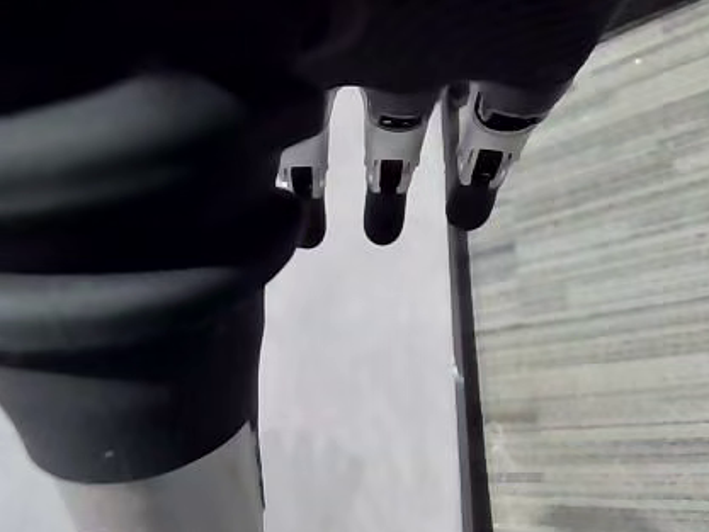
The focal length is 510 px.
Between the surface at 504,503 and the surface at 167,486, what's closest to the camera?
a) the surface at 167,486
b) the surface at 504,503
a
Between the surface at 663,172 and the surface at 138,82, what's closest to the camera?
a) the surface at 663,172
b) the surface at 138,82
b
Between the surface at 548,350 and the surface at 563,79, what's closest to the camera?
a) the surface at 563,79
b) the surface at 548,350
a
Give me the direct distance from the surface at 516,99 to the surface at 138,82.
a) 0.128 m
b) 0.047 m
c) 0.078 m
c
What's the distance between the surface at 504,503 and the surface at 167,486?
a) 0.156 m
b) 0.710 m
c) 0.333 m
d) 0.073 m
b
depth of the surface at 516,99
a) 0.104 m
b) 0.168 m
a
